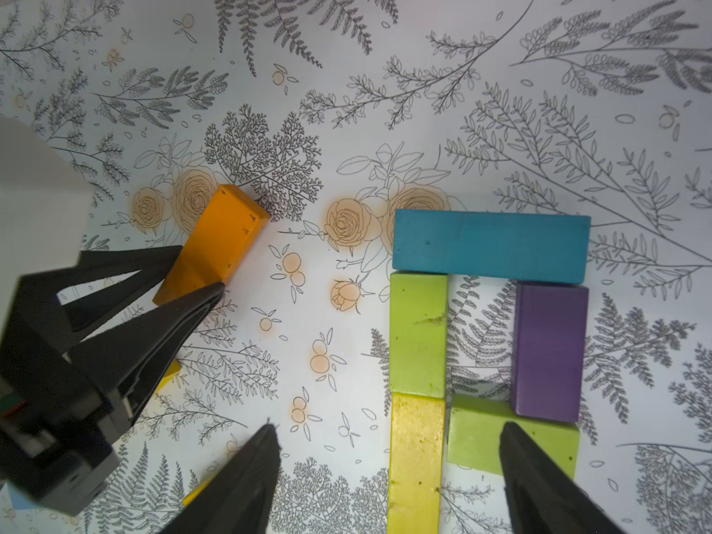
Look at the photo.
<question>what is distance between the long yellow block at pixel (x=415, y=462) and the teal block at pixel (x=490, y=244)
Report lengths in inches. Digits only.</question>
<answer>4.5</answer>
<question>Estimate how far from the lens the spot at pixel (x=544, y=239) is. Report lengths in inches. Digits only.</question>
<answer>5.1</answer>
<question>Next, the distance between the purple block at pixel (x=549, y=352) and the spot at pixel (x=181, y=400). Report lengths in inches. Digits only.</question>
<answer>9.4</answer>
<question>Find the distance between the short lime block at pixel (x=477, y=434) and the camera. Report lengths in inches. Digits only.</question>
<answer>5.7</answer>
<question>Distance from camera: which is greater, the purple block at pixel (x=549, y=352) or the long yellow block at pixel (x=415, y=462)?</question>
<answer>long yellow block</answer>
